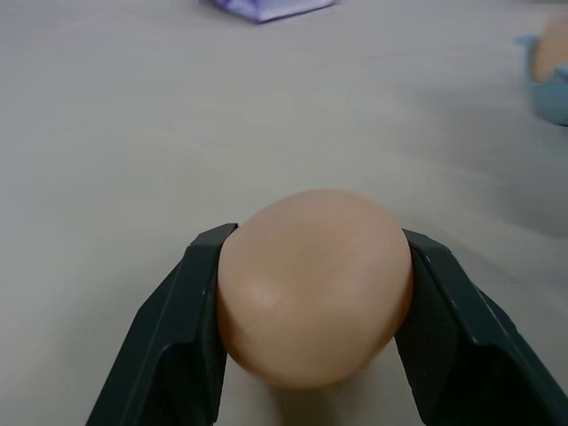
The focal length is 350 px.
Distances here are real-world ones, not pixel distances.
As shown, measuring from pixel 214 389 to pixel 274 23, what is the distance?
13.08 inches

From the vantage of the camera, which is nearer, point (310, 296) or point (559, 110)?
point (310, 296)

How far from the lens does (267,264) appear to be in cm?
6.9

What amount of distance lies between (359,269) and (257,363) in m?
0.027

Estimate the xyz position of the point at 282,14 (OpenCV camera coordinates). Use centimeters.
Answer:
(-0.1, -18.9, 32.7)

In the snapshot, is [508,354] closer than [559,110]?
Yes

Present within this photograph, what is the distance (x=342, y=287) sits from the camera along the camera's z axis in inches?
2.63

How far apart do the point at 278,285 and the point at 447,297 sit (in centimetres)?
3.2

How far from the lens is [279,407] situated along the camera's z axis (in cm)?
8.2

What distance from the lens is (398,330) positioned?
82 mm

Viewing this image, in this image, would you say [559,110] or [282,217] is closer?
[282,217]

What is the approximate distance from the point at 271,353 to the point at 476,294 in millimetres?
41

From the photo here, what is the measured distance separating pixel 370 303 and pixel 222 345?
0.105 ft

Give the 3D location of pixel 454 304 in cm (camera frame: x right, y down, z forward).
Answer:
(3.1, 1.6, 6.3)

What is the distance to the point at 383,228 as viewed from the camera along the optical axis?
0.253 feet

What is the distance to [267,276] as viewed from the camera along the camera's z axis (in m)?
0.068

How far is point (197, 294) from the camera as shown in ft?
0.214

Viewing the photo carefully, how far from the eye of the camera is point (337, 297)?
0.066 metres

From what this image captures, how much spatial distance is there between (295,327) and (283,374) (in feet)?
0.034

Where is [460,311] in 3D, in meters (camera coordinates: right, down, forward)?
(0.032, 0.017, 0.062)

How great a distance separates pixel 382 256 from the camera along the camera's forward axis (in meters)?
0.072
